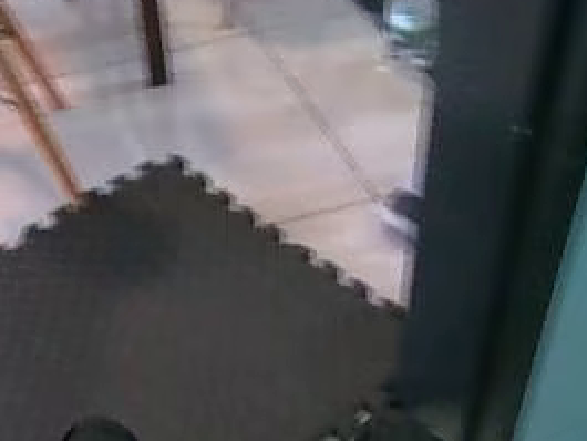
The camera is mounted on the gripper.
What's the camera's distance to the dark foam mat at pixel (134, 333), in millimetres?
1101mm
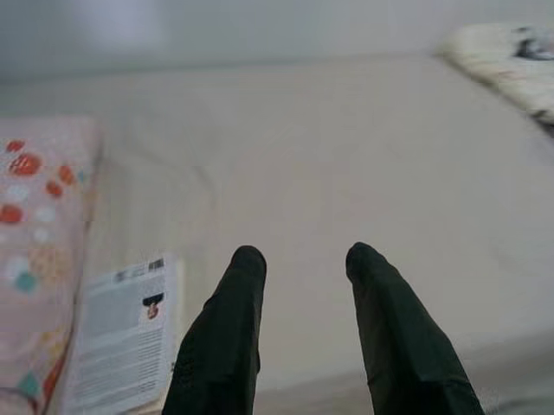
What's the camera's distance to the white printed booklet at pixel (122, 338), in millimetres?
401mm
